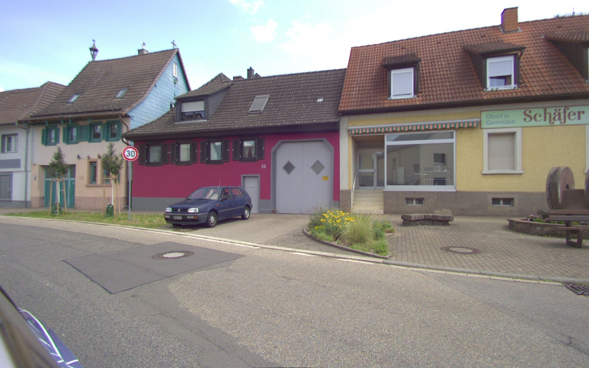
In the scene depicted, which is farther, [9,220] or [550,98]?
[9,220]

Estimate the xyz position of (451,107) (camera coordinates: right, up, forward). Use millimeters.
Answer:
(6964, 3155, 13217)

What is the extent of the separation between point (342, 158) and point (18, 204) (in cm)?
2345

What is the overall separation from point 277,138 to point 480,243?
1072 cm

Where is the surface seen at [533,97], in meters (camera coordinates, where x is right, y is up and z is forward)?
(9.55, 3.27, 12.01)

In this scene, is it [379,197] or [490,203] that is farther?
[379,197]

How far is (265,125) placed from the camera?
15.3m

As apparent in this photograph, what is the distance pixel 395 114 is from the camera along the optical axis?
1397 cm

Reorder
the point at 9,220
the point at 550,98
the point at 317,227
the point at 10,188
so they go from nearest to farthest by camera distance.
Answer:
the point at 317,227 < the point at 550,98 < the point at 9,220 < the point at 10,188

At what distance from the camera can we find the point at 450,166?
16.3 meters

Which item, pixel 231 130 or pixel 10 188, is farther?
pixel 10 188

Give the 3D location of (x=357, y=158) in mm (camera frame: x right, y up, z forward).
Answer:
(3680, 1300, 16639)

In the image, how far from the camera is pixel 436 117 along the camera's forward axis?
13383 millimetres

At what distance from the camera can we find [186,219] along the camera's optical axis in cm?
1005

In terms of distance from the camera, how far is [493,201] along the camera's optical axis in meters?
12.6

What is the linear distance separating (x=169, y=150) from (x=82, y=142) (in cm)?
739

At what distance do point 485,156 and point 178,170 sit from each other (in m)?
15.5

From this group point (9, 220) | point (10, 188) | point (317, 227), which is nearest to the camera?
point (317, 227)

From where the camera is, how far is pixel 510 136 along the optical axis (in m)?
12.6

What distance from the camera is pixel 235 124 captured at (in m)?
16.2

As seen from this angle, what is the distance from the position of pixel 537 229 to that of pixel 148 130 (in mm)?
18569

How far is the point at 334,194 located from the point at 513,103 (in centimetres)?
816

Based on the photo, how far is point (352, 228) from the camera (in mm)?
7304
